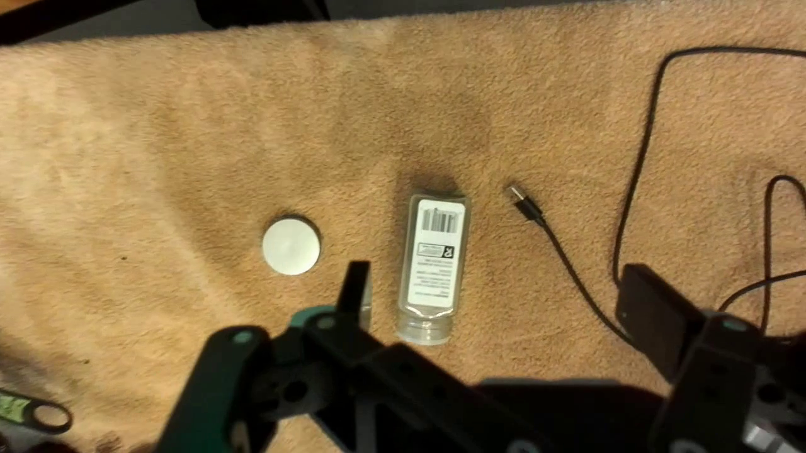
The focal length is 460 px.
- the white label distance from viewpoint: 304 millimetres.
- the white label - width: 31 millimetres.
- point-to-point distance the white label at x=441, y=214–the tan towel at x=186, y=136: 196 millimetres.
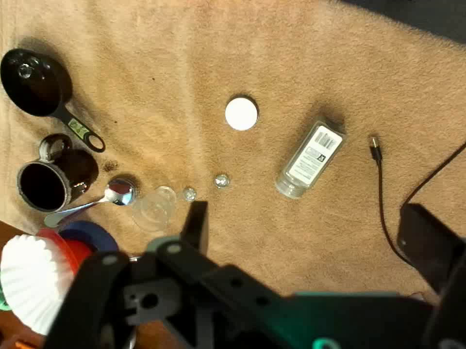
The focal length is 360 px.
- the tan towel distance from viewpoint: 463 millimetres.
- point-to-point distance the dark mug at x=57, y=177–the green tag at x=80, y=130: 79 millimetres.
